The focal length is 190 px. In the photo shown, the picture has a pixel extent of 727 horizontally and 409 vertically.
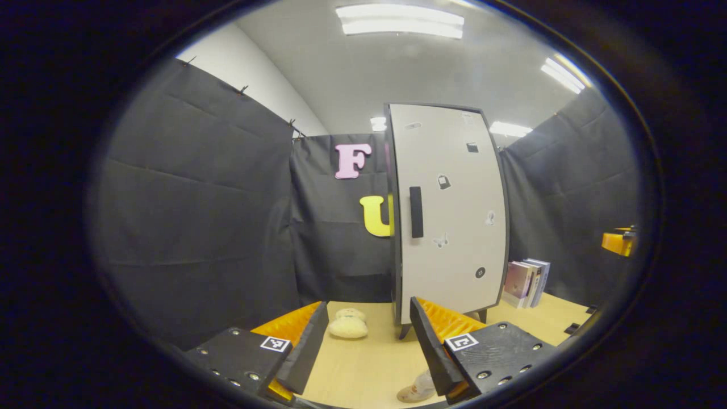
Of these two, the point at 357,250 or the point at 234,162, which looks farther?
the point at 357,250

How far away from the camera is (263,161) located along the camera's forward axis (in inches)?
39.50

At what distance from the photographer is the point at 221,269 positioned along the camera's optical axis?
619 millimetres

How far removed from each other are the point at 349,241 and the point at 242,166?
0.806 m

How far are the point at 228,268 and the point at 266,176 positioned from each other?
26.89 inches

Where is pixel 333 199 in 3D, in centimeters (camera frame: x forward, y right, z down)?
(113.2, -18.9, -5.5)

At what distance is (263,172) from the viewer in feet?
3.296

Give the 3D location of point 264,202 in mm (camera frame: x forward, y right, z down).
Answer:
(1006, -610, -34)

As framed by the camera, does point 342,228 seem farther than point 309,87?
No

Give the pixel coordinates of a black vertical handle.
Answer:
(416, 212)

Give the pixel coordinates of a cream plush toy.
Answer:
(348, 324)

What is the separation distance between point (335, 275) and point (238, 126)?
1.174 metres

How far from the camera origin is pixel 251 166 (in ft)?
2.968

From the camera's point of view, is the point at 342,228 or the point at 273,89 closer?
the point at 342,228

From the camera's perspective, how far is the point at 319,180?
45.52 inches

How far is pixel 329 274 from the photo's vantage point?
3.443 ft

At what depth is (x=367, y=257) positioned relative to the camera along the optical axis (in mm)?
1068

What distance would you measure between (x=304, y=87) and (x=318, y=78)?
0.345 metres

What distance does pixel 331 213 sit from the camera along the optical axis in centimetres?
111.5
